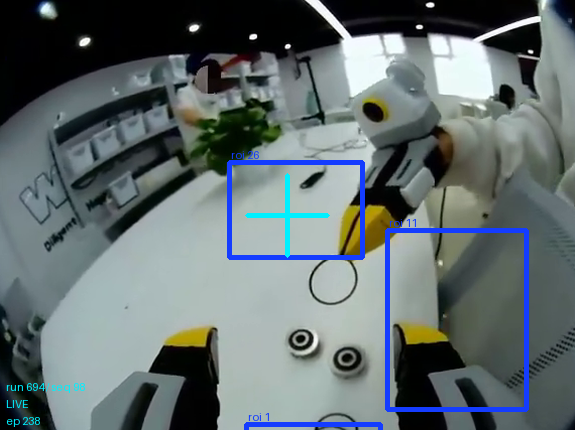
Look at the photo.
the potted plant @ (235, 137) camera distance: 71 cm
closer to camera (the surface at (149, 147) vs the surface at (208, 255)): The surface at (208, 255)
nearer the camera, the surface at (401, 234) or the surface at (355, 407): The surface at (355, 407)
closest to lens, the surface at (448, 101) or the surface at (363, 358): The surface at (363, 358)
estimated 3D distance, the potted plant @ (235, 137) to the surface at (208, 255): 44 cm
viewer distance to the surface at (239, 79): 298 cm
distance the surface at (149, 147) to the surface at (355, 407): 306 cm
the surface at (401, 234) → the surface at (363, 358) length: 25 cm
